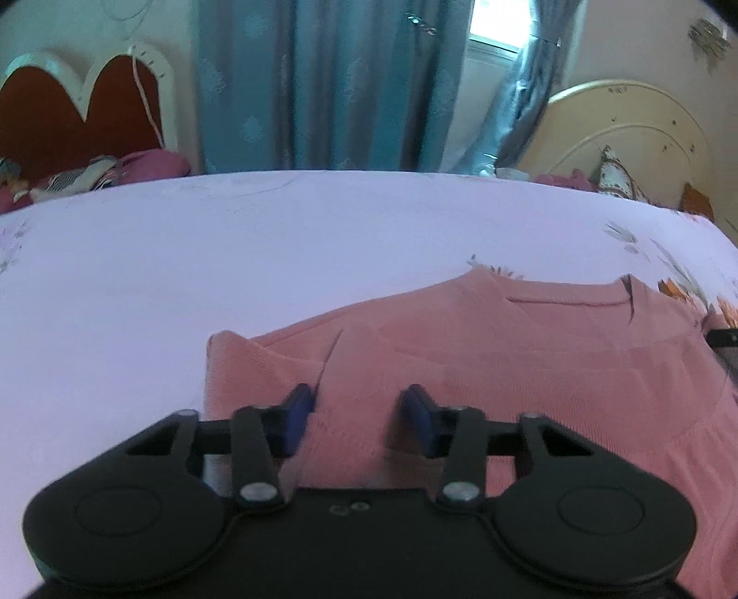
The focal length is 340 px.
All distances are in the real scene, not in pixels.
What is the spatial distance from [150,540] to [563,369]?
0.19 meters

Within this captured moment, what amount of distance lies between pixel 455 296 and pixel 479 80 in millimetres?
1185

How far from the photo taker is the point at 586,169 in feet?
3.78

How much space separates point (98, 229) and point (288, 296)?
209mm

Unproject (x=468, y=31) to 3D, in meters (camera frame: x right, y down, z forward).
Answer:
(0.343, -0.866, 0.747)

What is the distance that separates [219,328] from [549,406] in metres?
0.18

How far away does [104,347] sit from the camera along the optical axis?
0.560ft

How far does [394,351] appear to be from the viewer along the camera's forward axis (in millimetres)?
165

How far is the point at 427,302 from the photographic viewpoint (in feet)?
0.63

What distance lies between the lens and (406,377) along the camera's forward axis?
0.16 meters

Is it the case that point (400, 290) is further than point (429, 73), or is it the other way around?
point (429, 73)

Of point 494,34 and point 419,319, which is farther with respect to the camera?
point 494,34

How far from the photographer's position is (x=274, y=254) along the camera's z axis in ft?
0.75

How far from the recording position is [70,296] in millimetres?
193

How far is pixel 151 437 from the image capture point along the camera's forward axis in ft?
0.26

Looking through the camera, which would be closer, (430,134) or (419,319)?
(419,319)

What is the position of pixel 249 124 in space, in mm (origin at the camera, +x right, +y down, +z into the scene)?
(-359, -632, 983)
